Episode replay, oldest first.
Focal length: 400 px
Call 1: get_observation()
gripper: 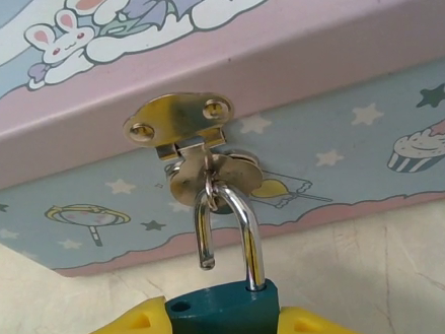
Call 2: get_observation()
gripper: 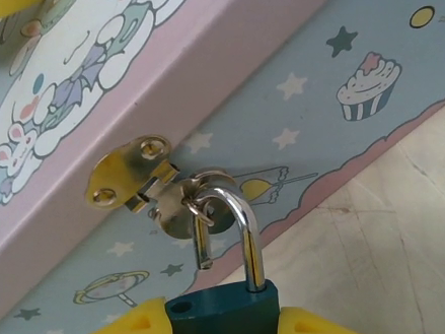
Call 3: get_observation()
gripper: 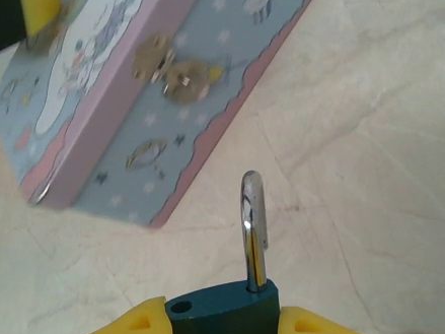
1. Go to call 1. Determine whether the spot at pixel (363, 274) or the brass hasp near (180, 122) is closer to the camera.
The brass hasp near (180, 122).
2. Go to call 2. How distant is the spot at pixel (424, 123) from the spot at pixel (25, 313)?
127 millimetres.
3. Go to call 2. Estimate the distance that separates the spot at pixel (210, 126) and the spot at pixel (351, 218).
57 millimetres.
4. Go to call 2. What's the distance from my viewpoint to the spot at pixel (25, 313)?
112 millimetres.
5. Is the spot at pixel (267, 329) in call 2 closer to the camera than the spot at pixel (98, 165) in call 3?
Yes.
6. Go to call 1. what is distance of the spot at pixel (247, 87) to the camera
78 millimetres.
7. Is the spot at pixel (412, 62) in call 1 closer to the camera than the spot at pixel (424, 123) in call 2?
Yes.
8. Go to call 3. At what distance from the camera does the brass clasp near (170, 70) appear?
181 millimetres.
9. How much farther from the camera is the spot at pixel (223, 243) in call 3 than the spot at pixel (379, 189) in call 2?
81 millimetres.
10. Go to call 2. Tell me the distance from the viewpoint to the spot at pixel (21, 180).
96 millimetres.
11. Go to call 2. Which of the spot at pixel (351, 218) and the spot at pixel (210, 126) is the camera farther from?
The spot at pixel (351, 218).
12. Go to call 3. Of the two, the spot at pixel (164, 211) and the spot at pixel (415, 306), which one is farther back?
The spot at pixel (164, 211).
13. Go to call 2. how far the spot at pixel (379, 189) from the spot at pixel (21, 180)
97 millimetres.
